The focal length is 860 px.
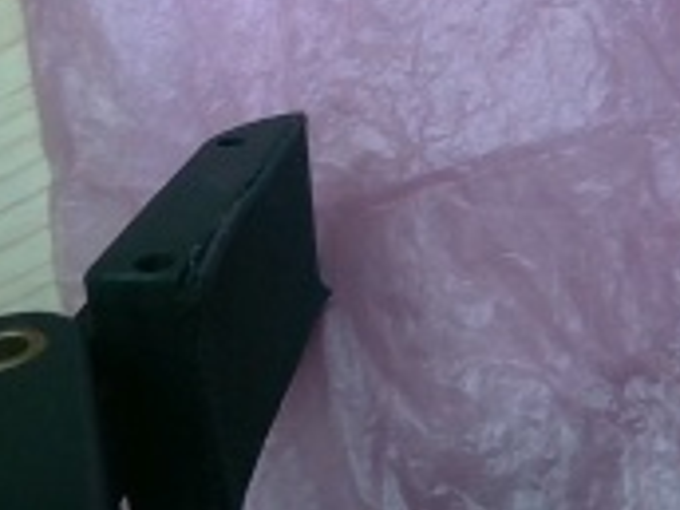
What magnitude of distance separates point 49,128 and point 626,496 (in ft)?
0.289

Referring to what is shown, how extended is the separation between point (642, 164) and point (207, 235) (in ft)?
0.194

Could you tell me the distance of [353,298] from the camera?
0.111m

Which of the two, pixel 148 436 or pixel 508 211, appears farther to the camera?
pixel 508 211

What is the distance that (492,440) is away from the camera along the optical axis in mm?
105

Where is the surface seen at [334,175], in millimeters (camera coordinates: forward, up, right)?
(113, 10, 0)

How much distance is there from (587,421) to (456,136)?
3.9 centimetres

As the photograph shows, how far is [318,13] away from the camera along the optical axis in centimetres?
11.7

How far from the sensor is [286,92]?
11.6 centimetres

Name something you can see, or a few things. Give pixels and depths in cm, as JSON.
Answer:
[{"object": "crinkled pink plastic bag", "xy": [535, 33], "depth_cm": 11.1}]

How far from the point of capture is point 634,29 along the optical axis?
0.109 metres

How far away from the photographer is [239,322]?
7.8 cm

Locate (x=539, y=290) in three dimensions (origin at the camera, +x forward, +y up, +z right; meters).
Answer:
(0.106, -0.005, 0.025)

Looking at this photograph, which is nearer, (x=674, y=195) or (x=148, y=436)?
(x=148, y=436)

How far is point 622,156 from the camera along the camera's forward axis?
10.6 centimetres

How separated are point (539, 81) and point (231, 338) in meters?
0.057

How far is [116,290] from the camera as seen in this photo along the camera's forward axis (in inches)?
2.78

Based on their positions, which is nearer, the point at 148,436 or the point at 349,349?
the point at 148,436
